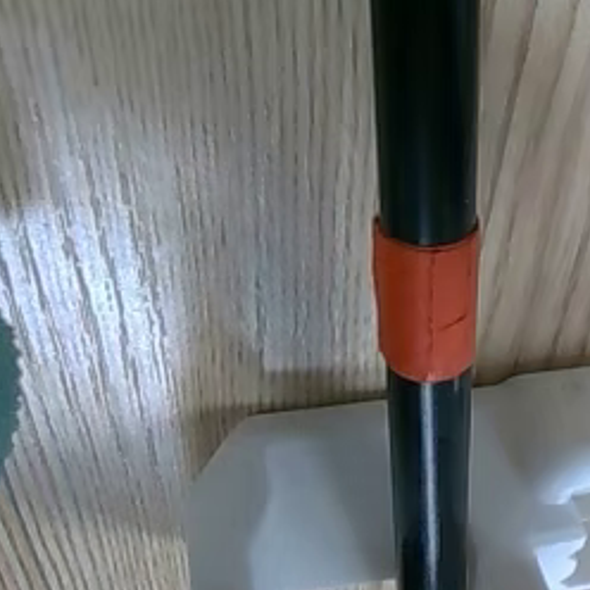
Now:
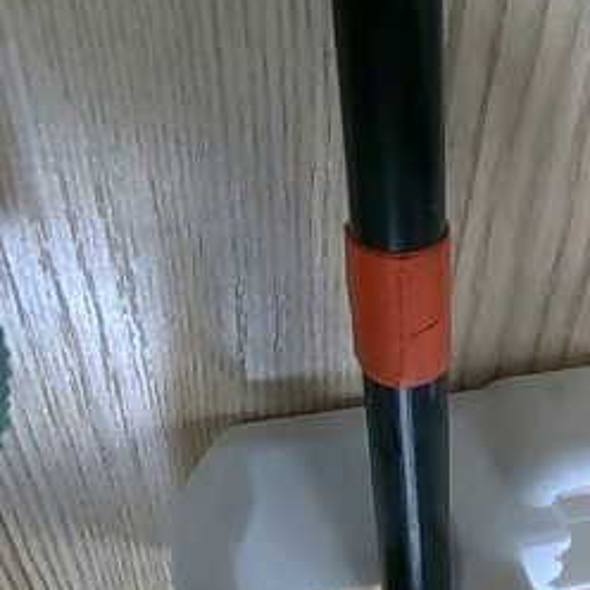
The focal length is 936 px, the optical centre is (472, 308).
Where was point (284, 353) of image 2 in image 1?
[302, 344]
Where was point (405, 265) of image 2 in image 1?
[435, 259]
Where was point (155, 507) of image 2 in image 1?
[169, 497]
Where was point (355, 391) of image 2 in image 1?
[375, 384]
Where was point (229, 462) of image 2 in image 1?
[245, 453]
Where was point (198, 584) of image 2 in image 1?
[213, 574]
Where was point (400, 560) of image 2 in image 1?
[417, 555]
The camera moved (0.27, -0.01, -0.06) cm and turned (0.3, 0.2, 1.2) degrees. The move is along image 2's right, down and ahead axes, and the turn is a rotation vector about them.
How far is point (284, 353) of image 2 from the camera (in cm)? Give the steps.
In image 1: (302, 344)
Lens distortion: small
With the camera's turn undone = (302, 344) rotated by (-0.3, -0.2, -1.2) degrees = (299, 353)
Shift in x = 299 − 284 = 15 px
Pixels from centre = 299 − 472 = -173 px
Depth = (focal length × move right − pixels from centre × move ahead) / shift = (936 × 0.27 − (-173) × (-0.06)) / 15 = (252.72 − 10.38) / 15 = 242.34 / 15 = 16.2 cm
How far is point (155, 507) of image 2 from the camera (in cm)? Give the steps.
In image 1: (169, 497)
Lens distortion: small
With the camera's turn undone = (169, 497) rotated by (-0.3, -0.2, -1.2) degrees = (169, 509)
Shift in x = 169 − 155 = 14 px
Pixels from centre = 169 − 472 = -303 px
Depth = (focal length × move right − pixels from centre × move ahead) / shift = (936 × 0.27 − (-303) × (-0.06)) / 14 = (252.72 − 18.18) / 14 = 234.54 / 14 = 16.8 cm
